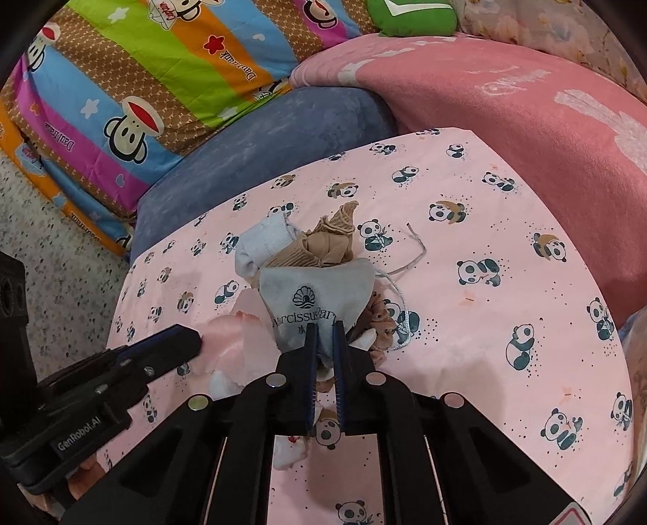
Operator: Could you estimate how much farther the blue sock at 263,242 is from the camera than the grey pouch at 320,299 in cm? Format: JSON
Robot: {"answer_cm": 7.8}
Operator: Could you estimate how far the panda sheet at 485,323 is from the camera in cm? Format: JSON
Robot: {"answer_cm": 14.1}
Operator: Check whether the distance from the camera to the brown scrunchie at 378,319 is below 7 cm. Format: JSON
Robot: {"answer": false}
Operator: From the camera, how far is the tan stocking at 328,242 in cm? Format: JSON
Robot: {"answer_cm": 17.6}
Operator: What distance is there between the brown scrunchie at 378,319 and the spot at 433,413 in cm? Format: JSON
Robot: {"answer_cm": 9.0}
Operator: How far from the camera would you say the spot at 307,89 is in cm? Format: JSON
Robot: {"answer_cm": 61.5}
